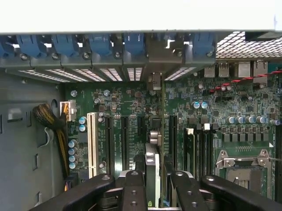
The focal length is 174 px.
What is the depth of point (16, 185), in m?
0.139
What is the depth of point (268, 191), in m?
0.232
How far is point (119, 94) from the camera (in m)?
0.223
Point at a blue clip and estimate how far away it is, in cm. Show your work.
Position in the image: (131, 44)
Opposite edges: (124, 44), (144, 44)
Size in pixels = 144 − 124 = 20 px
Real size ≈ 1.2 cm
Depth = focal length × real size / size in pixels = 174 × 1.2 / 20 = 10.4 cm
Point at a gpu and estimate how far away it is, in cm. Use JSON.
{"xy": [152, 167], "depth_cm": 13.8}
